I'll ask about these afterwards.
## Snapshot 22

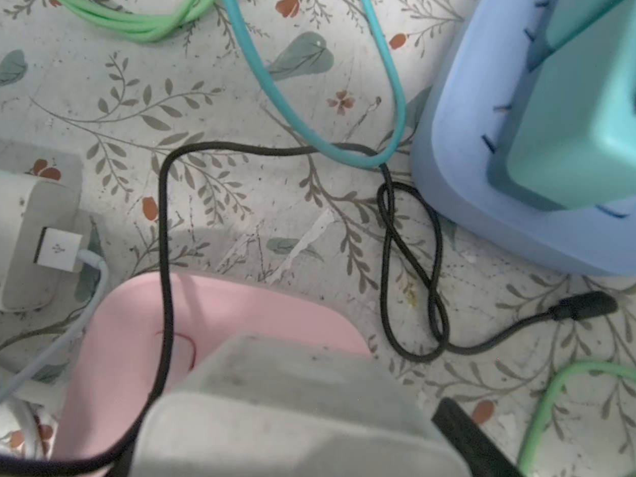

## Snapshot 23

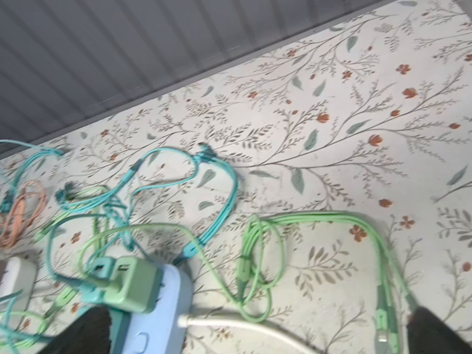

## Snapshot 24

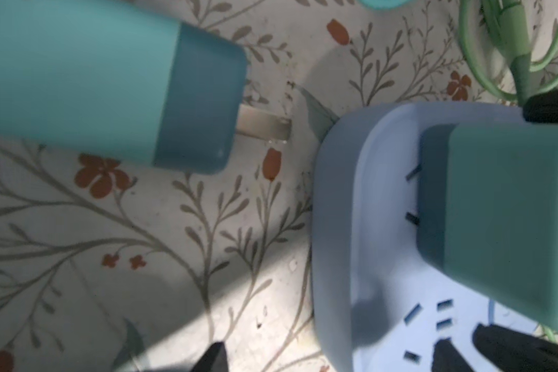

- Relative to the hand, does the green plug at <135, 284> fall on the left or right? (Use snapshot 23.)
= left
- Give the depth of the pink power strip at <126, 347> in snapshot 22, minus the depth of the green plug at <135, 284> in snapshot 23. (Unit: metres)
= -0.185
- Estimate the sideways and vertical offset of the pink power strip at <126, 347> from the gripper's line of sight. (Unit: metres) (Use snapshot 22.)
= 0.058 to the left, then 0.007 up
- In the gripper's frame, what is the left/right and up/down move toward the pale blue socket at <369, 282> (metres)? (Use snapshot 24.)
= 0.013 to the right, then 0.012 up
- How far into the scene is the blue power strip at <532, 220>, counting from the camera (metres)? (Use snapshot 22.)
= 0.117
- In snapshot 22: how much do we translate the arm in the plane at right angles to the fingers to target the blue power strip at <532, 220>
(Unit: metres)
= 0.075 to the right, then 0.036 up
